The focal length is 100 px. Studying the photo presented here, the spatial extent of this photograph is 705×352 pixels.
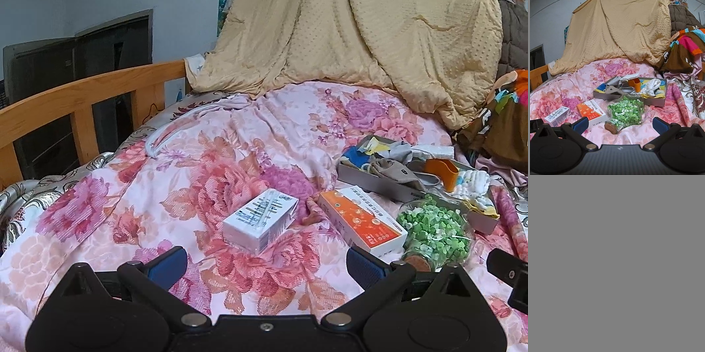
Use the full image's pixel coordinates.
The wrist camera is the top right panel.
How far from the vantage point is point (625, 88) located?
479mm

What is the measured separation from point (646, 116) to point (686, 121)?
139mm

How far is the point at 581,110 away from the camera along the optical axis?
35.3cm

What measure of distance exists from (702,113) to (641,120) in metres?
0.229

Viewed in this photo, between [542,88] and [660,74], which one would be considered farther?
[660,74]

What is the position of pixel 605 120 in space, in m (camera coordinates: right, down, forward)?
(-0.041, 0.113, 0.333)

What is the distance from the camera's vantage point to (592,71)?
2.475 feet

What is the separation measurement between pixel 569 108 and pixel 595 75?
1.303ft

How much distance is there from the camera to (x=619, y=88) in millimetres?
494

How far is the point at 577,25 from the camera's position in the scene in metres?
1.043

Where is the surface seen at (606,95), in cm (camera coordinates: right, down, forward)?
(-5.5, 4.1, 48.4)

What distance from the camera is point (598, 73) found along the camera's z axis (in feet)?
2.440

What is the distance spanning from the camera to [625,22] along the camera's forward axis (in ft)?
3.101

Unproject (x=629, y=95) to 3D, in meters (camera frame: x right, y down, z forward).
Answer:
(0.046, 0.033, 0.393)

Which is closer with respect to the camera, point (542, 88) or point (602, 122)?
point (602, 122)

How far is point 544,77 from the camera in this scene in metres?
1.384

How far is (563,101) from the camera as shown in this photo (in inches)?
17.00

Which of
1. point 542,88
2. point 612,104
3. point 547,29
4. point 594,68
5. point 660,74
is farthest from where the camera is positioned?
point 547,29

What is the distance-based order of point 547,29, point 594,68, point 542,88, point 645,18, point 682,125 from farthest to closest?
point 547,29 > point 645,18 > point 594,68 > point 542,88 > point 682,125

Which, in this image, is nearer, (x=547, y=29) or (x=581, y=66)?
(x=581, y=66)

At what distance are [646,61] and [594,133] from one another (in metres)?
0.685

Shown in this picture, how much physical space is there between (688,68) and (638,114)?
39.8cm

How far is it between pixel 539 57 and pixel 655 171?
200.8 cm
